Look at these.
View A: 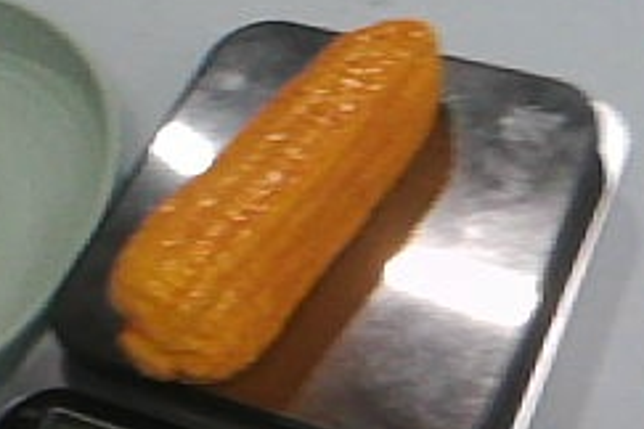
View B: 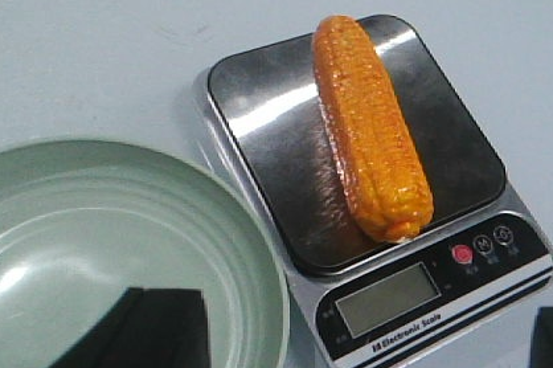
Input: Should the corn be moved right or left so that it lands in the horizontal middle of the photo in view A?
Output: right
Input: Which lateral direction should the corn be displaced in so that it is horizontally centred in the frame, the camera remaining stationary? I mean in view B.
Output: left
